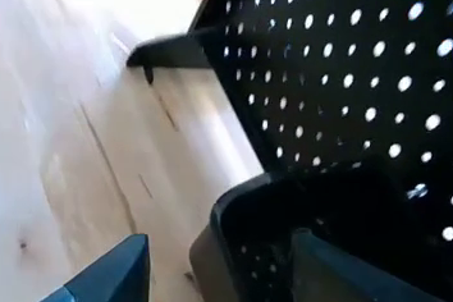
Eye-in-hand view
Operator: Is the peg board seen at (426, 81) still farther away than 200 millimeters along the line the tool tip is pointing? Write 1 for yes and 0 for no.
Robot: 0
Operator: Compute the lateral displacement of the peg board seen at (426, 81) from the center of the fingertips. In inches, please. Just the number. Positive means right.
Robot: +4.4
